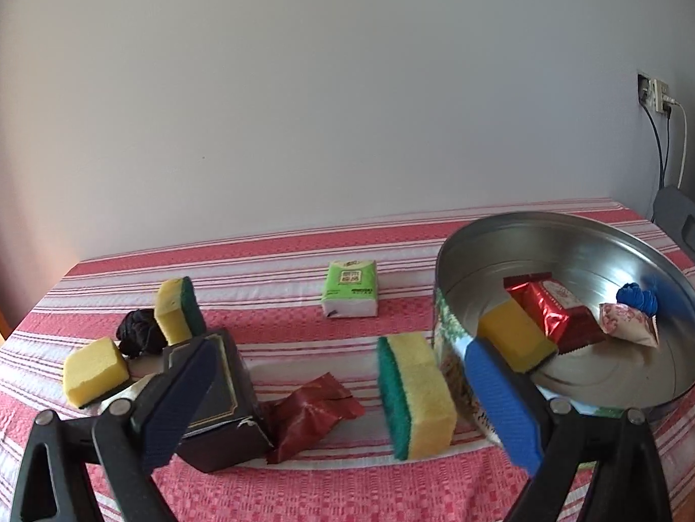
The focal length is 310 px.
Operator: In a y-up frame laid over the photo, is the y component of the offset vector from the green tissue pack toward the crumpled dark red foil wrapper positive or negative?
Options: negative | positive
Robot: negative
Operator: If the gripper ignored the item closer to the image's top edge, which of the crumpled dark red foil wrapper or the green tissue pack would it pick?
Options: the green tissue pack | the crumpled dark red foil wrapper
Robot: the crumpled dark red foil wrapper
